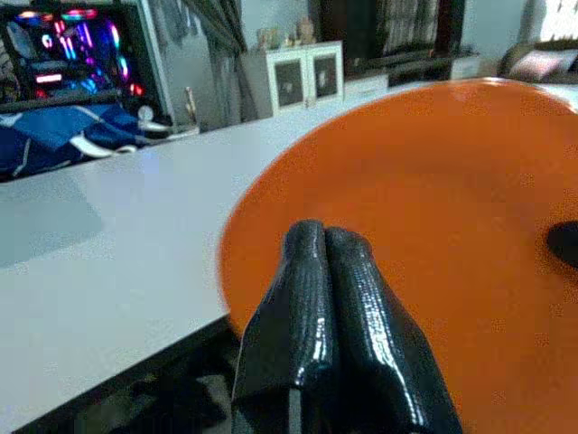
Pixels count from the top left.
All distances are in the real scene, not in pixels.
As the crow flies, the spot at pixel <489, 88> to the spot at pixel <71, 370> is 31 centimetres.
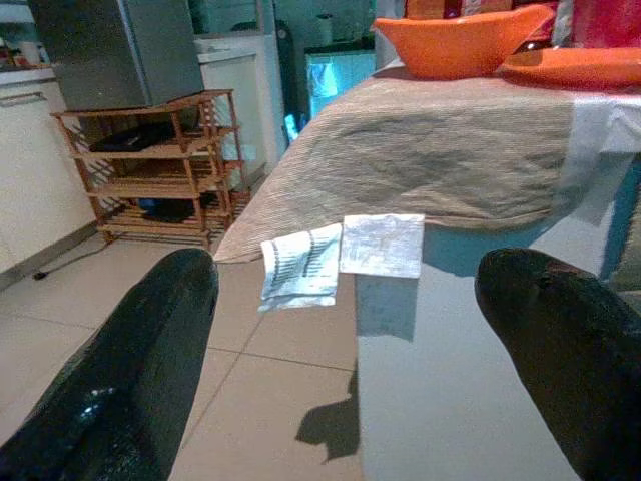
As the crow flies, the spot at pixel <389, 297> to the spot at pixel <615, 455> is 36 centimetres.
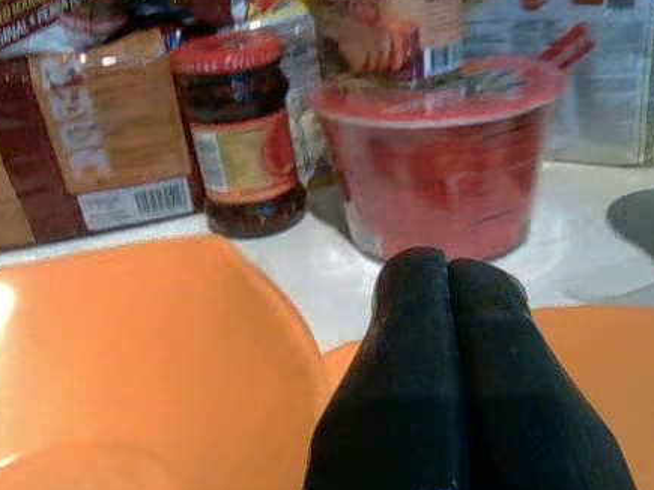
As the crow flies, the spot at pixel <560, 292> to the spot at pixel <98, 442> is 20 centimetres.
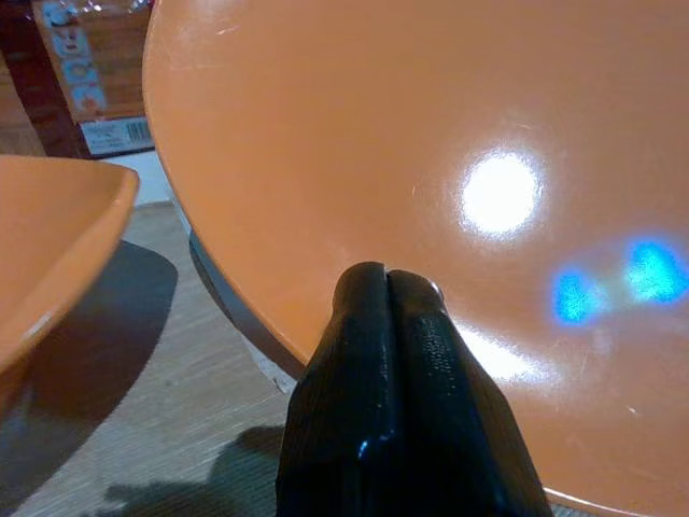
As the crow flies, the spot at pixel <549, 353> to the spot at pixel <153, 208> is 23 centimetres.
